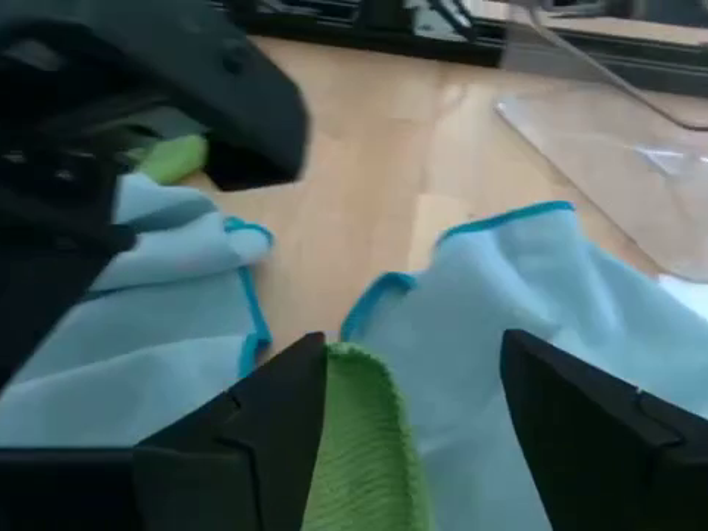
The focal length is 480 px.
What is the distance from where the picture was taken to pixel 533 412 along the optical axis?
0.087 m

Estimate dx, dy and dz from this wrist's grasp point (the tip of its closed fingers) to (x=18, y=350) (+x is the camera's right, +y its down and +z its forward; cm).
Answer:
(-9.6, 0.2, 1.0)

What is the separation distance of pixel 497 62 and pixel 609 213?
215 mm

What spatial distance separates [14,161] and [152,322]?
0.439 feet

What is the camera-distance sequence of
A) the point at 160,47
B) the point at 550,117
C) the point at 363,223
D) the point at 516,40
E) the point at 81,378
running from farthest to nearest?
the point at 516,40 → the point at 550,117 → the point at 363,223 → the point at 81,378 → the point at 160,47

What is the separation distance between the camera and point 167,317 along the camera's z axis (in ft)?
0.747

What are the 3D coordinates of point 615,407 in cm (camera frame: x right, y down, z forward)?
(3.8, 2.0, 6.7)

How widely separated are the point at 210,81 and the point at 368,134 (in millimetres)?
299

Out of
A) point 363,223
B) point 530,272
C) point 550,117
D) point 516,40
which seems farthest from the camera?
point 516,40

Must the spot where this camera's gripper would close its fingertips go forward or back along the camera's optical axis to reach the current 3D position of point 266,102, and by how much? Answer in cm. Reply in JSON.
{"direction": "back", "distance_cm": 1.9}

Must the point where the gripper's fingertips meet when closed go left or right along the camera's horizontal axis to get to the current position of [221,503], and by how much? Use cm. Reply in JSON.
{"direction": "left", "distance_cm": 2.7}

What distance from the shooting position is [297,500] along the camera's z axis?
79 millimetres

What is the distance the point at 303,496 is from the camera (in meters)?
0.083

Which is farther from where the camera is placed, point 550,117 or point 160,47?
point 550,117

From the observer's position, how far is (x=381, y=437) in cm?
18.3

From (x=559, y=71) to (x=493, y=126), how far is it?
13.1 centimetres

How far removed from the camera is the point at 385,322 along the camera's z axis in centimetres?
22.2

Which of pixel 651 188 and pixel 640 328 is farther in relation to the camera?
pixel 651 188

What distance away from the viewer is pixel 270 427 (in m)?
0.064

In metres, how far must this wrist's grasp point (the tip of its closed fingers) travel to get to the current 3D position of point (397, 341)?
0.105

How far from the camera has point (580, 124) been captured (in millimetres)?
391

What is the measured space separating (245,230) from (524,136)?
9.62 inches

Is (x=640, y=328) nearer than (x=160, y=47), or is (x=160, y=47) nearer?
(x=160, y=47)

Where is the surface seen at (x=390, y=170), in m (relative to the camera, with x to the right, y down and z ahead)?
(0.026, -0.067, 0.339)

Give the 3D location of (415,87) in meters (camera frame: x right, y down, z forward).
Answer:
(0.055, -0.158, 0.424)

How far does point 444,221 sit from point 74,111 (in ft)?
0.777

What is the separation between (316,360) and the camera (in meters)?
0.090
